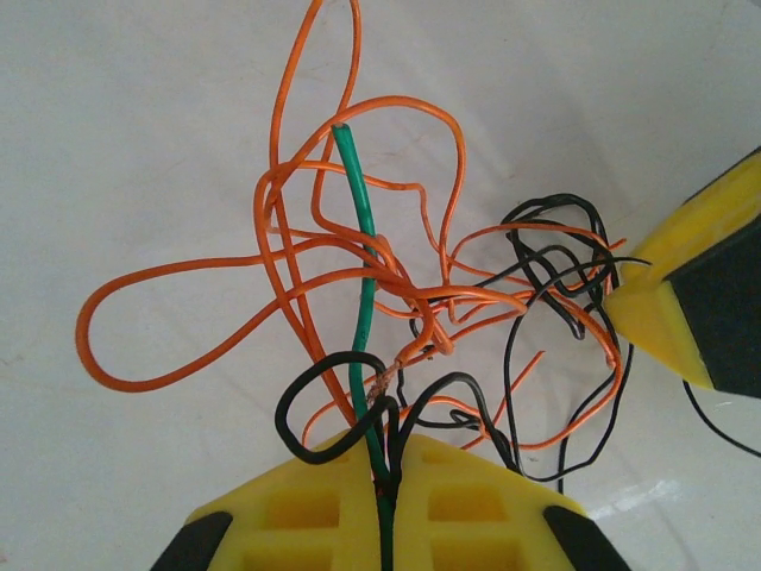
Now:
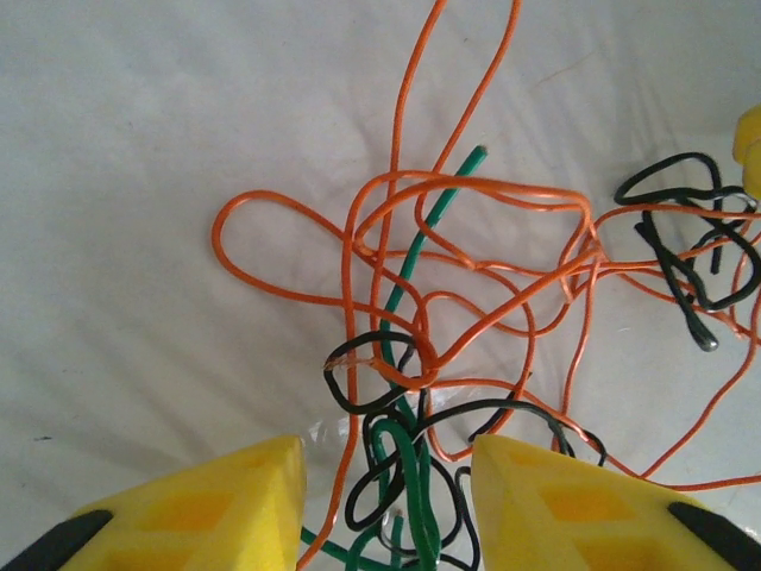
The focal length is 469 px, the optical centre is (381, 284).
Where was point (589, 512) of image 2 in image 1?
on the gripper
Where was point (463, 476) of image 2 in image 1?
hidden
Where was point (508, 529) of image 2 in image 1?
on the gripper
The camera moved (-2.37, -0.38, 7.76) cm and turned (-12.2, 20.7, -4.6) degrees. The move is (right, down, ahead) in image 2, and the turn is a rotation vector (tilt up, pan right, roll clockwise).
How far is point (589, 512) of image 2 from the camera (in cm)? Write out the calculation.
Match in image 1: it moves with the camera, so can't triangulate
Depth by eye ≈ 7.2 cm
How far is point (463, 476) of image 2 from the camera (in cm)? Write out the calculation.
Match in image 1: hidden, so can't triangulate
Depth by eye ≈ 13.7 cm
